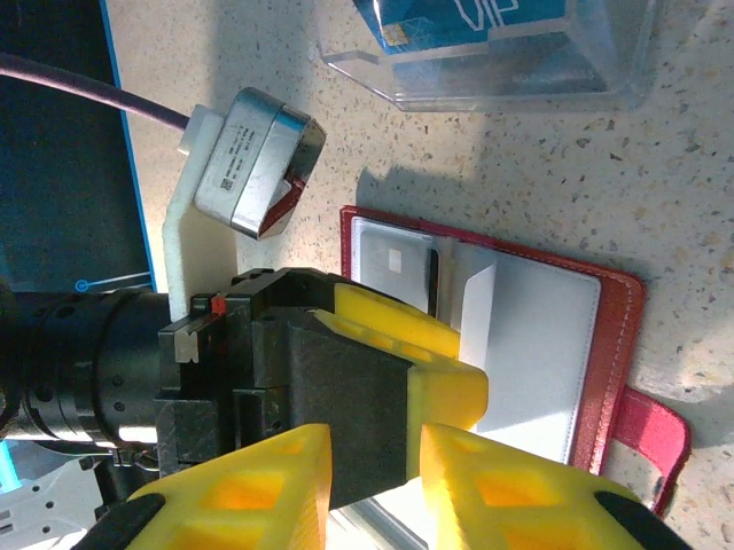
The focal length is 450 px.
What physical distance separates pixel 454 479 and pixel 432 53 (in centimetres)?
13.6

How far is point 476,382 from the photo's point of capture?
0.142m

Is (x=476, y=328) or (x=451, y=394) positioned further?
(x=476, y=328)

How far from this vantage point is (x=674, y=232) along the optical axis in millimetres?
134

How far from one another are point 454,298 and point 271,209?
3.77 inches

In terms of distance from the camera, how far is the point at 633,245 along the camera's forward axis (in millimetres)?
144

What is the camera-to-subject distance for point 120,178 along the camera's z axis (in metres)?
0.670

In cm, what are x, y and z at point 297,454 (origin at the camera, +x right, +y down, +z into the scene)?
(-1.2, 3.0, 7.6)

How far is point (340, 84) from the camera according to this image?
239mm

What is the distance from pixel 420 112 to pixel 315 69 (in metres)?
0.086

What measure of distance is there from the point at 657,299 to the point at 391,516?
8.87 inches

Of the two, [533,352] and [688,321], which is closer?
[688,321]

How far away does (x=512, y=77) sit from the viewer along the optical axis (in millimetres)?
150

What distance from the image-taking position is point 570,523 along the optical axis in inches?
2.24

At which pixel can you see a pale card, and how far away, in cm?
(392, 266), 22.3 cm

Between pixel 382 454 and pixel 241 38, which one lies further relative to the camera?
pixel 241 38

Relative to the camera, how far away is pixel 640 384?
151 mm

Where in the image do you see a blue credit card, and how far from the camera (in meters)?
[469, 23], 0.141 meters

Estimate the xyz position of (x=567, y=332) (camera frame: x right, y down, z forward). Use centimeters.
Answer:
(7.0, 1.9, 15.9)
